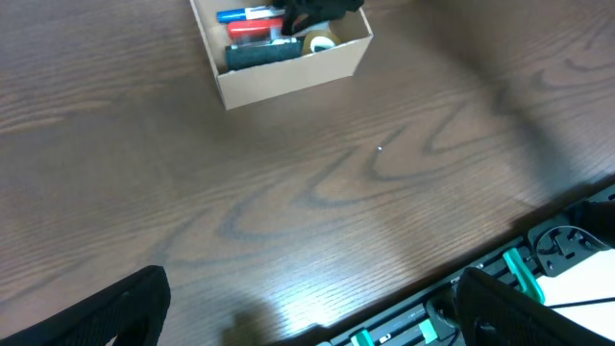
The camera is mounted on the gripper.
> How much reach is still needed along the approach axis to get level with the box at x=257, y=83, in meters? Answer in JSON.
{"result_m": 0.316}
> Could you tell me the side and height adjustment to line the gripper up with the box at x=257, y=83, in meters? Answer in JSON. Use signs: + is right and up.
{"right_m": -0.064, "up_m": 0.004}
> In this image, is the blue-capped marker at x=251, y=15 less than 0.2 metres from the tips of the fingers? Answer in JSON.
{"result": false}
